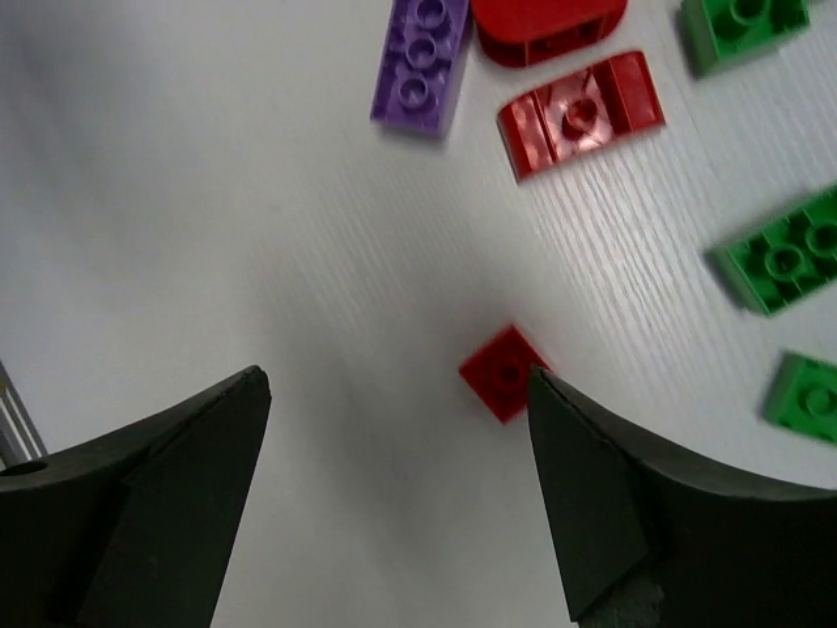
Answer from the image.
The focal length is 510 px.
Looking down the gripper's axis, how far ahead of the tips is the small green brick at [727, 32] (meters)? Roughly is fine. -> 0.12 meters
How far in front of the tool tip does the wide green brick at [782, 262] sit along the approach axis, ignoring sideways offset (meters)? Roughly is fine. -> 0.06 meters
Left of the end effector or right of it, where's the wide green brick at [782, 262]? -> Right
You're trying to reach the small green brick at [727, 32]. Move left or right? -> Right
